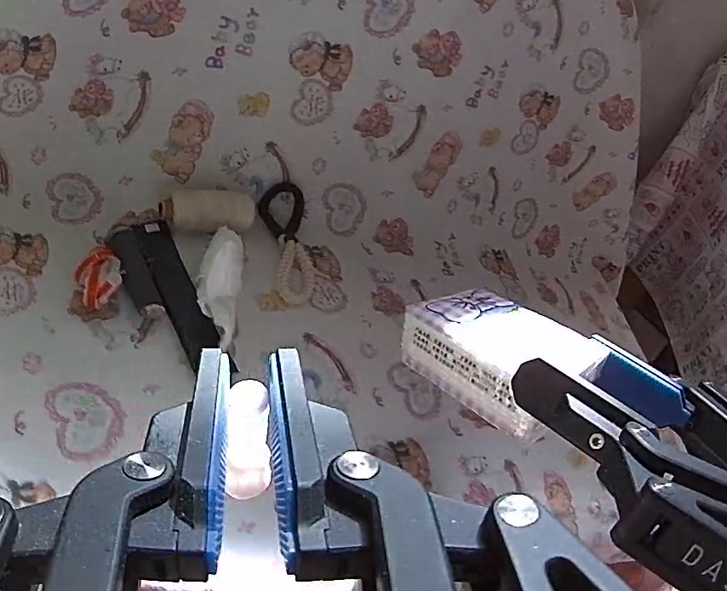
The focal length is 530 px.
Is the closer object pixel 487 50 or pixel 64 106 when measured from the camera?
pixel 64 106

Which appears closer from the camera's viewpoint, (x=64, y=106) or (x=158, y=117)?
(x=64, y=106)

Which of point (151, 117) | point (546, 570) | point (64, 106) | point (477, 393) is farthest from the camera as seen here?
point (151, 117)

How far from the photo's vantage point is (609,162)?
1.289ft

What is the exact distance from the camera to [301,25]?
10.18 inches

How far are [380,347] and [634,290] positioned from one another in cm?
57.8

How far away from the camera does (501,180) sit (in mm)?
382

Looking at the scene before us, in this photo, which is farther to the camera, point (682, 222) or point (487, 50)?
point (682, 222)

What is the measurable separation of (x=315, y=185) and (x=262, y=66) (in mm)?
84

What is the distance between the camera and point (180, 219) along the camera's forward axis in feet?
0.862

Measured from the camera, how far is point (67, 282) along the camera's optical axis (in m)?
0.220

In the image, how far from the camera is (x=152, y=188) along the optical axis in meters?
0.276

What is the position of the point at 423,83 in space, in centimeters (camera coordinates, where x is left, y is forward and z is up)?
(-4.1, 30.3, 12.7)

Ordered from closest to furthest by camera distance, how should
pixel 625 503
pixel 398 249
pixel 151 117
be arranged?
pixel 625 503, pixel 151 117, pixel 398 249

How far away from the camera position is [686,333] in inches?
22.93

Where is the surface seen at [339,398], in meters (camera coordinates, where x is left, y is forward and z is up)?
(0.011, 0.254, -0.051)

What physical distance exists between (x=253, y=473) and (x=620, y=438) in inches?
4.08

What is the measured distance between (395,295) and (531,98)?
0.170m

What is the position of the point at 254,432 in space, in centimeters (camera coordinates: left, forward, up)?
(2.6, 12.5, -3.4)

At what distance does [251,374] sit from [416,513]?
0.177 m

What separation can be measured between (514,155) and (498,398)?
9.46 inches

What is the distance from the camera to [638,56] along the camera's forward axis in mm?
328

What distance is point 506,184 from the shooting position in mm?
386
